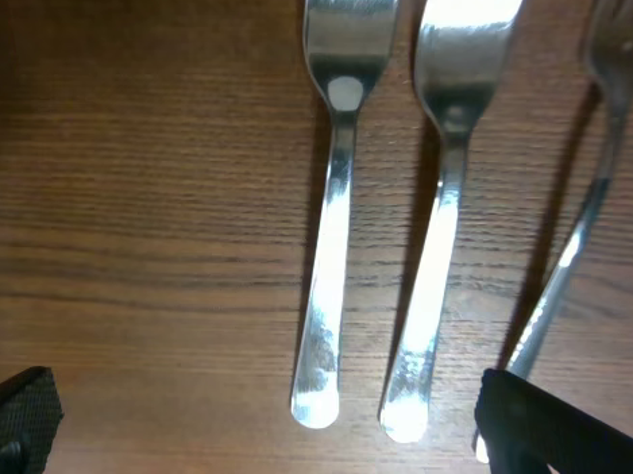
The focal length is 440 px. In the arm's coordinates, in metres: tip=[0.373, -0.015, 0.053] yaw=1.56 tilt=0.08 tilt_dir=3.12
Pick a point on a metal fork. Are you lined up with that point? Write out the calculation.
Metal fork: pixel (350, 20)
Going straight down, the gripper lands at: (263, 267)
Error right in the picture: about 0.024 m
Error up in the picture: about 0.078 m
Picture right, in the arm's axes = (cos(yaw), sin(yaw)) = (cos(1.56), sin(1.56)) = (0.011, 1.000)
Picture up, in the arm's axes = (-sin(yaw), cos(yaw)) = (-1.000, 0.011)
Move = error right * picture right + error up * picture up = 0.024 * (0.011, 1.000) + 0.078 * (-1.000, 0.011) = (-0.078, 0.025) m
Target = tip + move = (0.373, -0.015) + (-0.078, 0.025) = (0.295, 0.010) m
Distance to move = sqrt((-0.078)^2 + 0.025^2) = 0.082 m
Lined up (within 0.02 m)? 0.082 >= 0.02, so no
